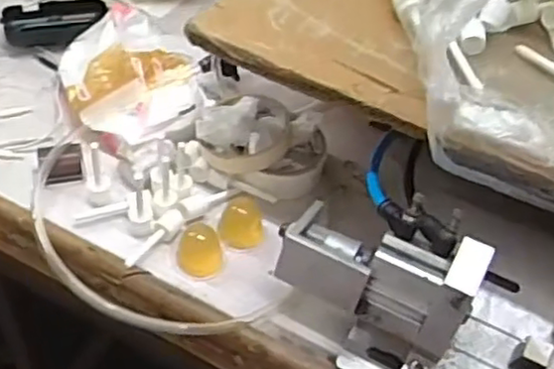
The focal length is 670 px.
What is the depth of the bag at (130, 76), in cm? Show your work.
Edge pixels: (73, 42), (183, 117)
Real size ≈ 12.5 cm
Apparent size = √((183 - 73)² + (117 - 42)²) = 133 px
Depth = focal length · real size / apparent size = 670 · 12.5 / 133 = 63.0 cm
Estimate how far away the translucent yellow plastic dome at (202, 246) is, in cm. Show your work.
Edge pixels: (201, 221), (201, 279)
Real size ≈ 4.7 cm
Apparent size = 279 - 221 = 58 px
Depth = focal length · real size / apparent size = 670 · 4.7 / 58 = 54.3 cm
